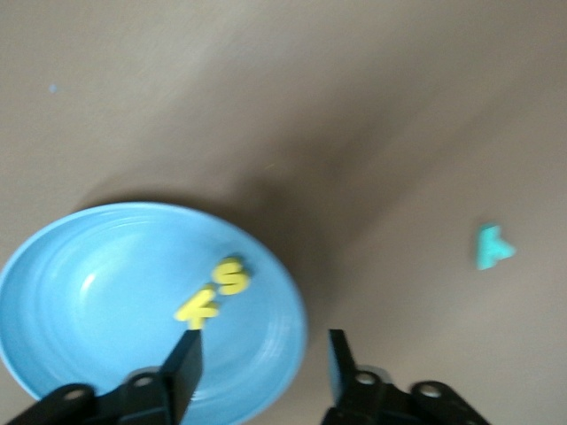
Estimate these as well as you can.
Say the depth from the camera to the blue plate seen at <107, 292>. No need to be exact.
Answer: In this image, the depth of the blue plate seen at <107, 292> is roughly 234 millimeters.
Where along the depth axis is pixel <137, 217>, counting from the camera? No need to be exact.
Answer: Pixel <137, 217> appears at a camera distance of 209 millimeters.
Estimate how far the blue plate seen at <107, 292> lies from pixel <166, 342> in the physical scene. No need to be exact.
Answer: A string stretched from pixel <166, 342> to the blue plate seen at <107, 292> would measure 56 millimeters.
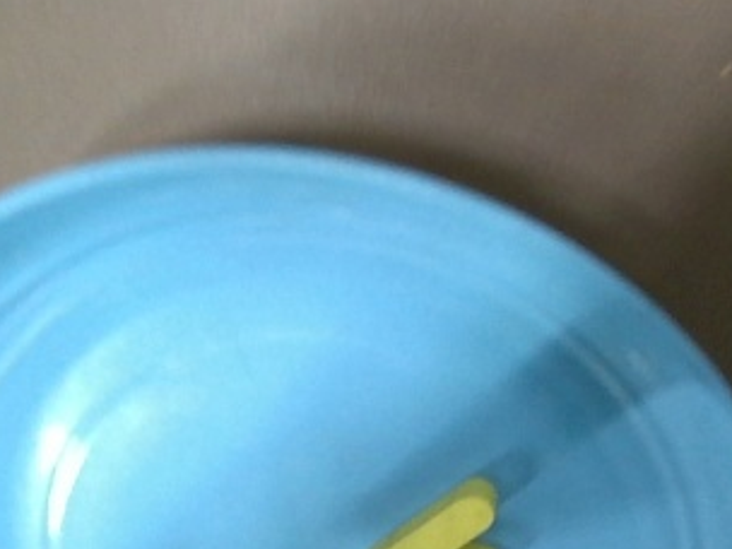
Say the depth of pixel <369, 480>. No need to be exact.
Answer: In this image, the depth of pixel <369, 480> is roughly 189 millimeters.
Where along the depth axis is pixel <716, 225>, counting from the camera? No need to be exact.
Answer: Pixel <716, 225> appears at a camera distance of 166 millimeters.
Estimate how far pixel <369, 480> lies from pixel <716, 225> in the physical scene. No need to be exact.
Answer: A string stretched from pixel <716, 225> to pixel <369, 480> would measure 85 millimeters.
